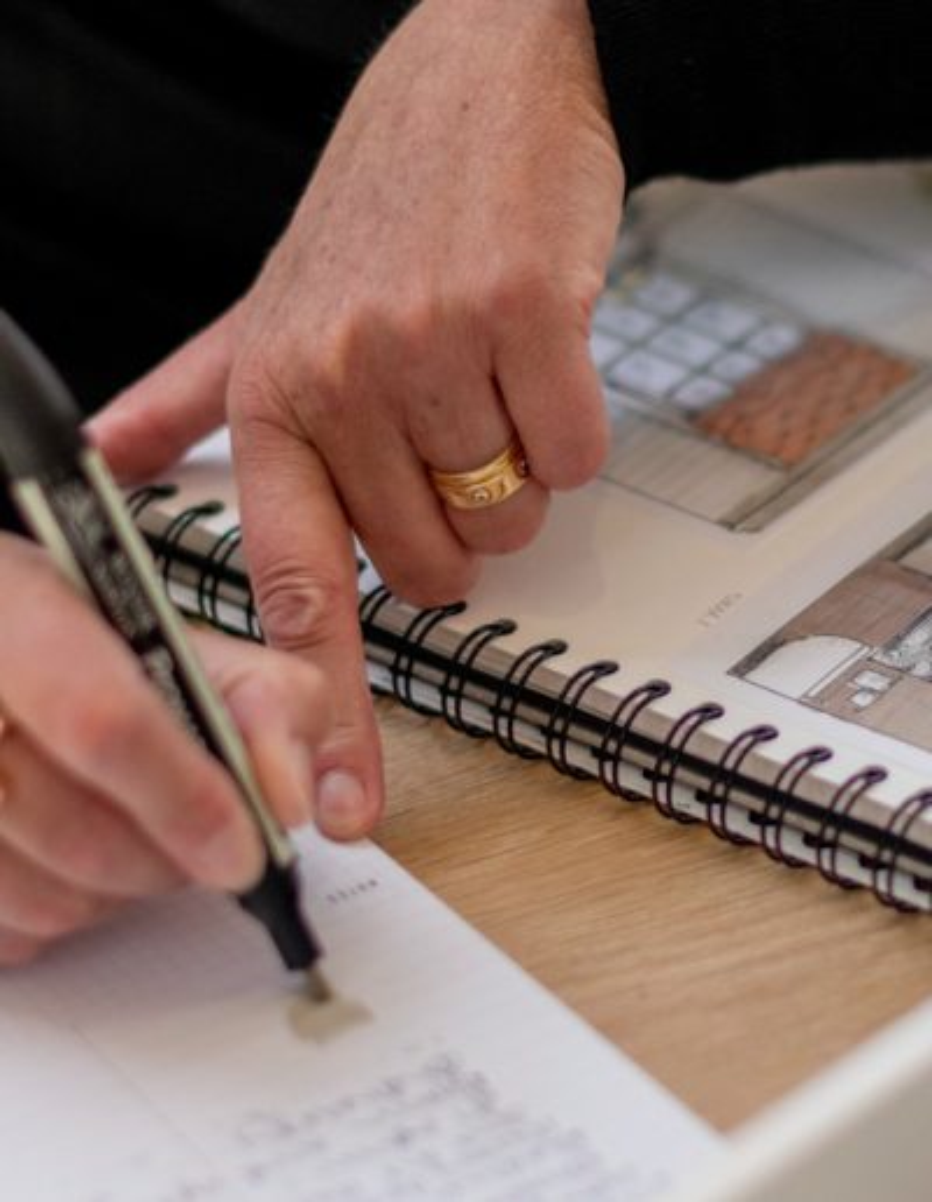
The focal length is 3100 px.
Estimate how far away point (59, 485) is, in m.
0.52
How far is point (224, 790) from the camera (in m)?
0.53
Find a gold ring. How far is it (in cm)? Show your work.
Position in the image: (483, 481)
Edges: (441, 495), (527, 467)
Apparent span = sqrt((527 - 441)^2 + (495 - 467)^2) = 90 px
Physical span ≈ 1.9 cm
Depth = focal length * physical span / apparent span = 3100 * 1.9 / 90 = 65.4 cm
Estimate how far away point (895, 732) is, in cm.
58.6
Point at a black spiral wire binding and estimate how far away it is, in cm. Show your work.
Position in the image: (730, 776)
Edges: (714, 832), (751, 727)
Apparent span = sqrt((751 - 714)^2 + (832 - 727)^2) = 111 px
Physical span ≈ 2.1 cm
Depth = focal length * physical span / apparent span = 3100 * 2.1 / 111 = 58.6 cm
